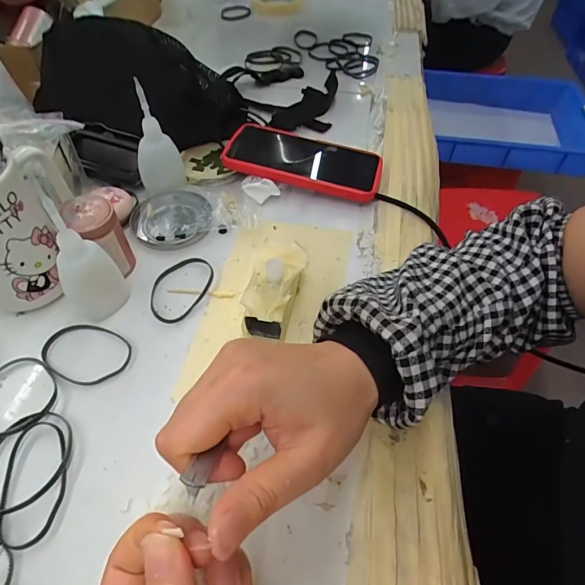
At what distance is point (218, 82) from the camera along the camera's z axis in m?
0.472

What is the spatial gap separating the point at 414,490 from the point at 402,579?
49 mm

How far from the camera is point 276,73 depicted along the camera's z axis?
59.7cm

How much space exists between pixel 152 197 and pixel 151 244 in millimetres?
64

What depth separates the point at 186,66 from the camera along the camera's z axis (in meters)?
0.446

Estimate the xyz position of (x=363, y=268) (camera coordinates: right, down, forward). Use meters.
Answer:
(0.066, -0.022, 0.374)

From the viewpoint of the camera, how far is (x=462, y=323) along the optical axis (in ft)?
0.873

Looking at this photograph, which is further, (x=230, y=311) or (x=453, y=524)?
(x=230, y=311)

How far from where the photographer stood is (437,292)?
271 millimetres

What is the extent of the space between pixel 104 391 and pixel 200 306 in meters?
0.098

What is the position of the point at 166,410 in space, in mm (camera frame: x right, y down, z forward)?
(-90, 84, 288)

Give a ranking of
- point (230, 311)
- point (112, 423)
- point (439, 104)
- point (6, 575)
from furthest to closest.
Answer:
point (439, 104) → point (230, 311) → point (112, 423) → point (6, 575)

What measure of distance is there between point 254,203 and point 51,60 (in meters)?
0.290

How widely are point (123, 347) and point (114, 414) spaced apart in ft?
0.177

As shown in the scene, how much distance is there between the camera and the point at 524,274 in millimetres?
289

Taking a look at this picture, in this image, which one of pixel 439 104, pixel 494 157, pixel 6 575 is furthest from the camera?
pixel 439 104

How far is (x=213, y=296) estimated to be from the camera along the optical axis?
34.9 centimetres

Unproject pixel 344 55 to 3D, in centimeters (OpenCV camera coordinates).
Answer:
(8.3, -38.1, 64.8)

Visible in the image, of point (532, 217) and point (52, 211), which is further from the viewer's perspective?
point (532, 217)

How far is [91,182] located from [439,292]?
0.380 metres

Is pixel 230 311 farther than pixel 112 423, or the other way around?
pixel 230 311

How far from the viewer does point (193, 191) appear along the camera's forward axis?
428 millimetres

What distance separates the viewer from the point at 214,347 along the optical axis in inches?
12.67
